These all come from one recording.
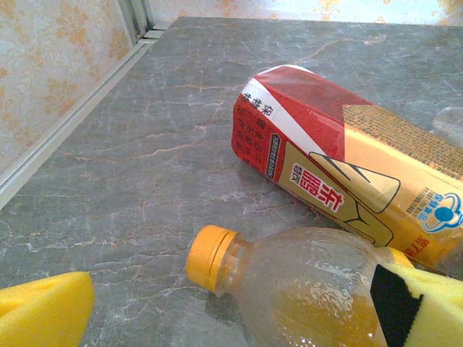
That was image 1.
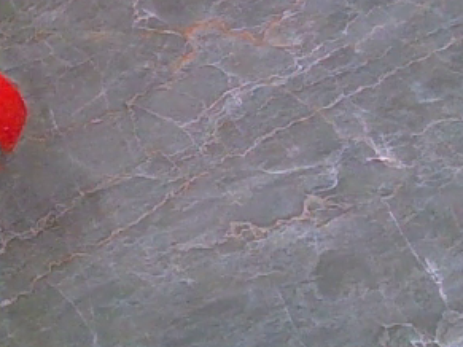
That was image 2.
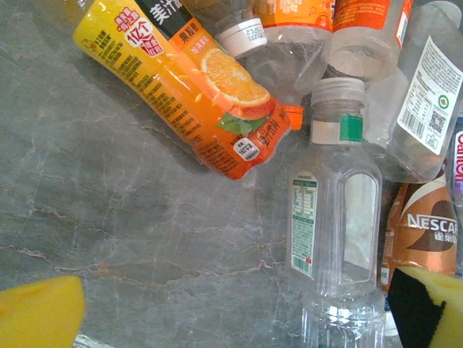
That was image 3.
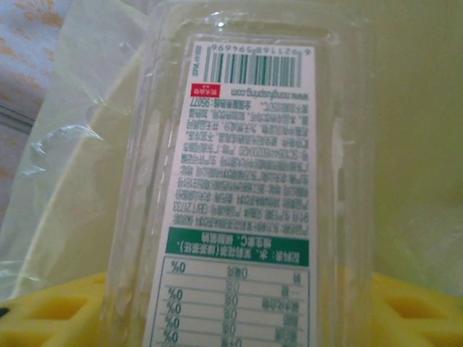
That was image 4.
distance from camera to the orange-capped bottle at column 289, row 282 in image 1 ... 113 mm
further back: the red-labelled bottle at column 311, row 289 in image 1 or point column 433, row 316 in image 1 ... the red-labelled bottle at column 311, row 289 in image 1
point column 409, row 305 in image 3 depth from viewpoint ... 83 mm
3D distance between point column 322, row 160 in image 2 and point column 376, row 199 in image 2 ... 20 mm
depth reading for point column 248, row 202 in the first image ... 200 mm
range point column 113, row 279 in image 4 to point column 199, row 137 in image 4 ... 38 mm
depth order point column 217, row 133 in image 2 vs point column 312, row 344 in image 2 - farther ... point column 217, row 133 in image 2
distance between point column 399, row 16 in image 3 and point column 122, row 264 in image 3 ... 264 mm
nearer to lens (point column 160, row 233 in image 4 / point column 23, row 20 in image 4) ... point column 160, row 233 in image 4
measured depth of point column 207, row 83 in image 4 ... 71 mm
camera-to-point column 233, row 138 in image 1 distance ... 202 mm
